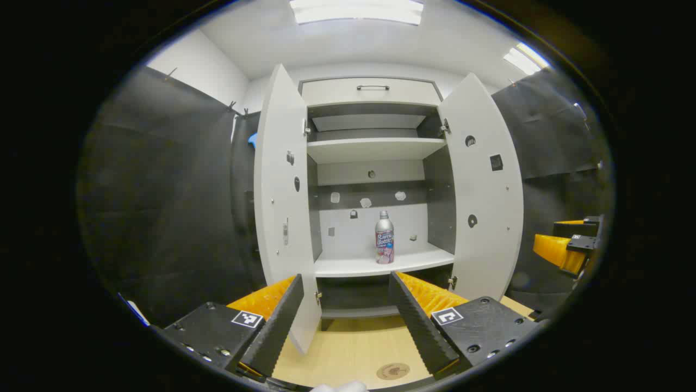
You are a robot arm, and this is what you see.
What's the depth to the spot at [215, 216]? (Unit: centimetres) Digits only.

71.5

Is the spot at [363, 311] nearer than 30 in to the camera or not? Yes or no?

Yes

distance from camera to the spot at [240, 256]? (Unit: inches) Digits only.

33.4

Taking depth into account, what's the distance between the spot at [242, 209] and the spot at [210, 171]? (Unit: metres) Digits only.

0.323

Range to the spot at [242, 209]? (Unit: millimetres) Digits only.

892

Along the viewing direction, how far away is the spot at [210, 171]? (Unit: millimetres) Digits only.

693

